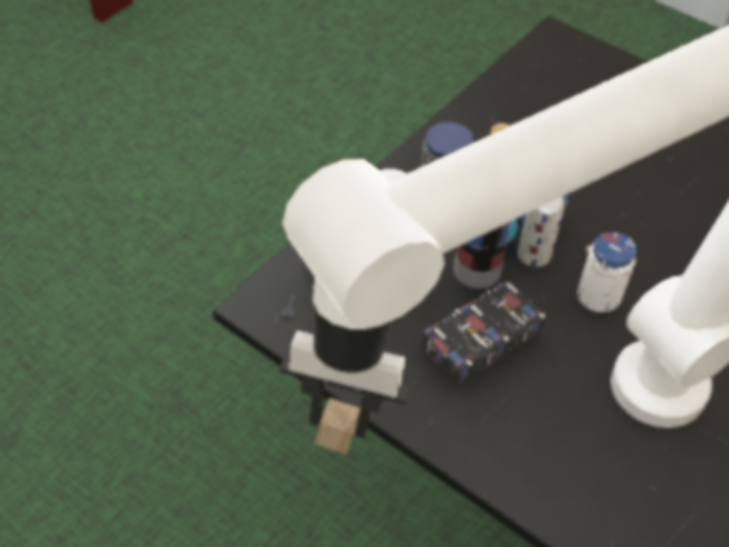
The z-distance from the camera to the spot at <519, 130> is 0.95 m.
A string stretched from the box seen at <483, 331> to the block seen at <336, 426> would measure 0.52 m.
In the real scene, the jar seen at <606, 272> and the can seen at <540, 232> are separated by 0.13 m, point to point.
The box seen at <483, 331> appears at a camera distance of 1.55 m.
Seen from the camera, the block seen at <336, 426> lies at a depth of 1.08 m.
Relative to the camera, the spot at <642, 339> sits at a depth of 1.44 m.
